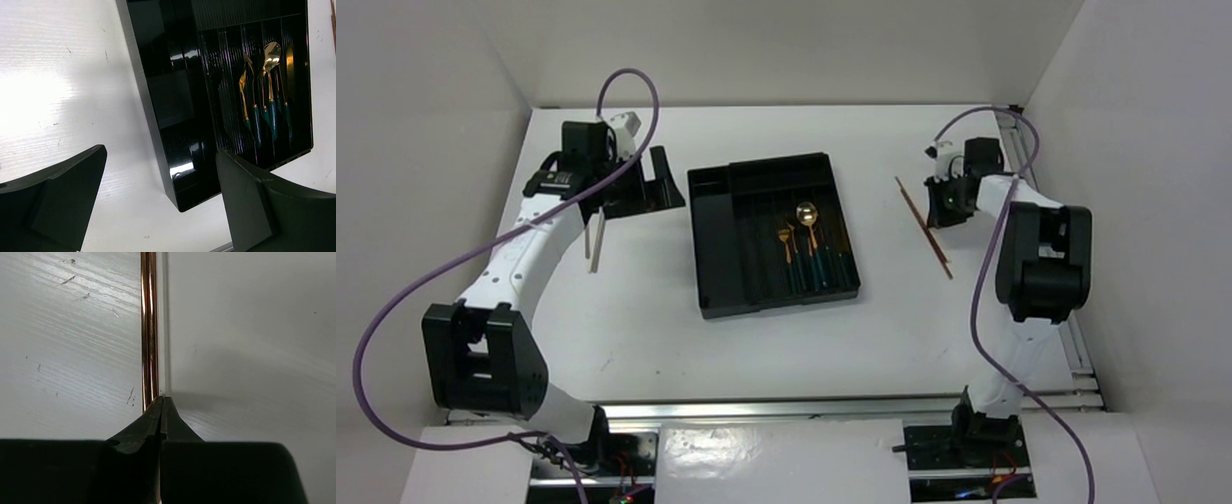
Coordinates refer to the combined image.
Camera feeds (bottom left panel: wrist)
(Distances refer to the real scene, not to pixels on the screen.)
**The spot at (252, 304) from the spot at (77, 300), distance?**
About 10.9 cm

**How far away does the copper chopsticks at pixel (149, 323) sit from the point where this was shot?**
About 14.1 cm

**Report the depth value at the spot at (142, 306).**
About 13.9 cm

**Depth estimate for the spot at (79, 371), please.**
About 15.9 cm

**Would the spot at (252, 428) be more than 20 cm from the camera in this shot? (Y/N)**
N

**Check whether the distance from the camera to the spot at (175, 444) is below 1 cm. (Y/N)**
N

